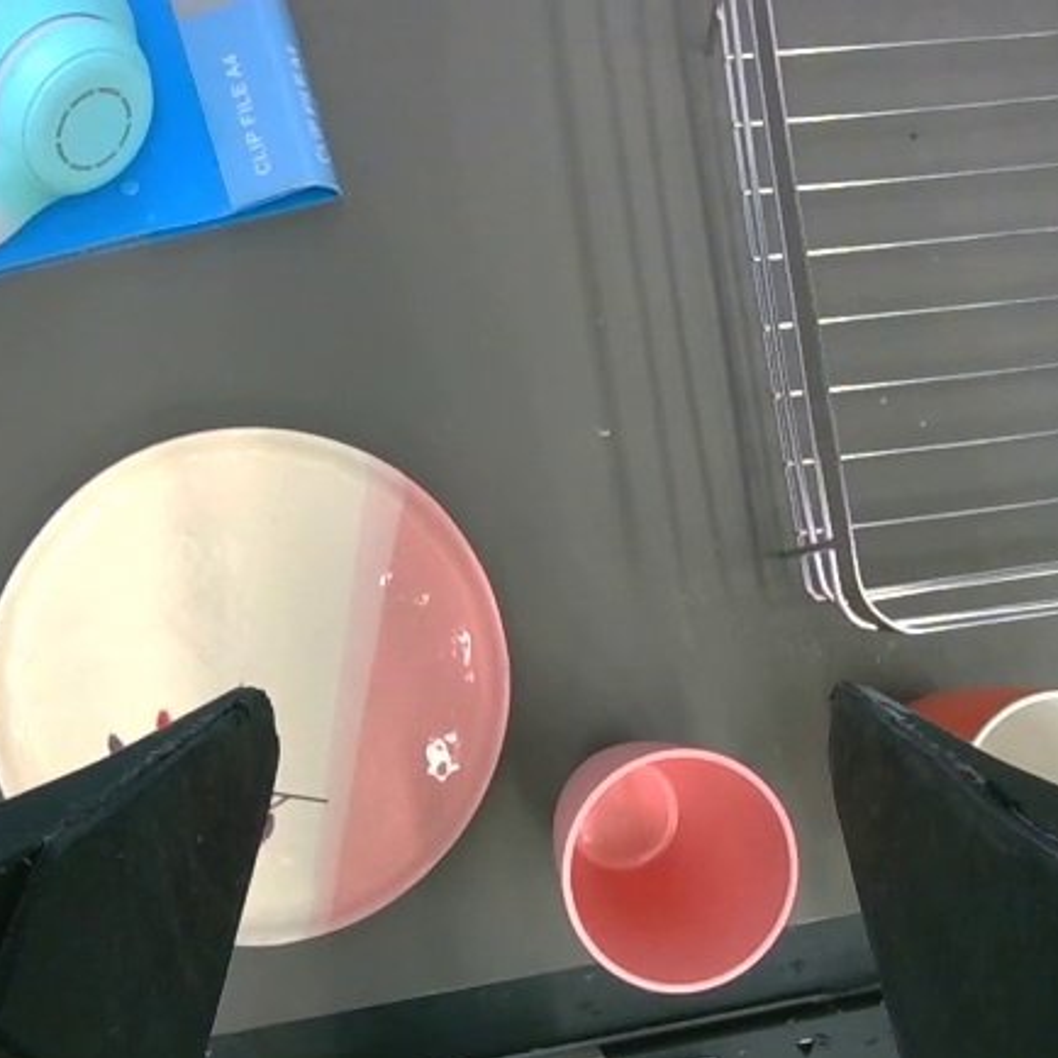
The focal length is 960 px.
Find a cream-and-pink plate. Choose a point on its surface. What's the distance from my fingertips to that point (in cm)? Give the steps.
Where the fingertips would meet: pixel (546, 710), depth ≈ 14.9 cm
Cream-and-pink plate: pixel (276, 561), depth ≈ 39.4 cm
Ahead = object depth - fingertip depth = 39.4 - 14.9 = 24.5 cm
Right of the fingertips ≈ -11.0 cm
Down from the fingertips ≈ -3.0 cm
Total distance = sqrt(ahead^2 + right^2 + down^2) = sqrt(24.5^2 + (-11.0)^2 + (-3.0)^2) = 27.0 cm
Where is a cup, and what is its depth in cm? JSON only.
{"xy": [678, 859], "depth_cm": 38.6}
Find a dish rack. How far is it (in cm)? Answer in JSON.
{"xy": [1025, 208], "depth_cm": 44.4}
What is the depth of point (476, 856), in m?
0.404
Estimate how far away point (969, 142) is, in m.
0.442
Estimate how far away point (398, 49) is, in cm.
41.8
